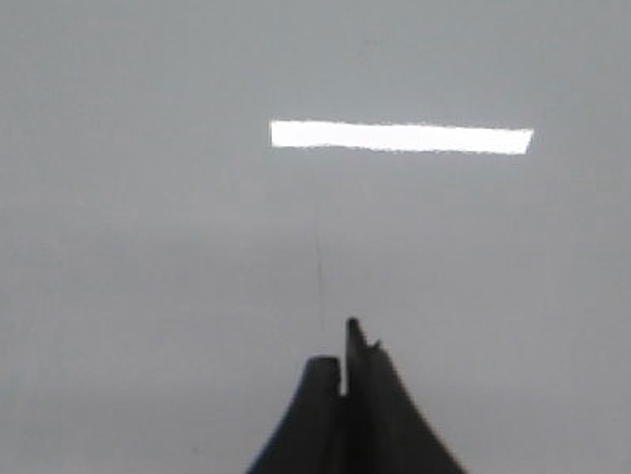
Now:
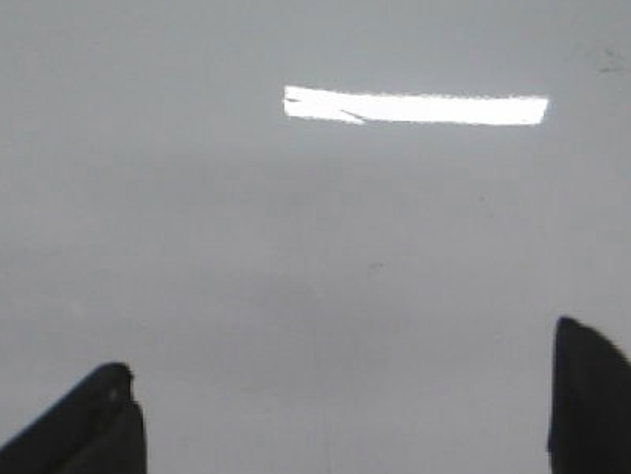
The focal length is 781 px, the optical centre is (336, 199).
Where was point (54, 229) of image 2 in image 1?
[21, 0]
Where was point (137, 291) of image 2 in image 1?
[111, 67]
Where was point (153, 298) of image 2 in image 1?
[128, 74]
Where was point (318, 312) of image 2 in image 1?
[308, 88]
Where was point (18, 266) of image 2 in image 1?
out of view
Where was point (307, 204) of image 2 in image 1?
out of view
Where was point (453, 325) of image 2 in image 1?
[454, 100]
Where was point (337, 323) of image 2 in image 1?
[329, 100]
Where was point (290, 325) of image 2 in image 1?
[277, 103]
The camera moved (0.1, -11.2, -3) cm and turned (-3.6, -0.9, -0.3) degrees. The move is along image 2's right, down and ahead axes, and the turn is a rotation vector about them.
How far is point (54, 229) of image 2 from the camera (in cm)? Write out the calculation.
Same point in image 1: (21, 0)
Lens distortion: small
Without the rotation = (21, 0) rotated by (3.6, 0.9, 0.3) degrees = (31, -53)
Disparity in y = -53 − 229 = -282 px
Pixels from centre = -53 − 199 = -252 px
Depth = (focal length × move down − pixels from centre × move ahead) / disparity = (781 × (-11.2) − (-252) × (-3)) / (-282) = (-8747.2 − 756) / (-282) = -9503.2 / (-282) = 33.7 cm
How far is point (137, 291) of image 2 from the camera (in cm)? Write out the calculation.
Same point in image 1: (111, 67)
Lens distortion: small
Without the rotation = (111, 67) rotated by (3.6, 0.9, 0.3) degrees = (122, 15)
Disparity in y = 15 − 291 = -276 px
Pixels from centre = 15 − 199 = -184 px
Depth = (focal length × move down − pixels from centre × move ahead) / disparity = (781 × (-11.2) − (-184) × (-3)) / (-276) = (-8747.2 − 552) / (-276) = -9299.2 / (-276) = 33.7 cm
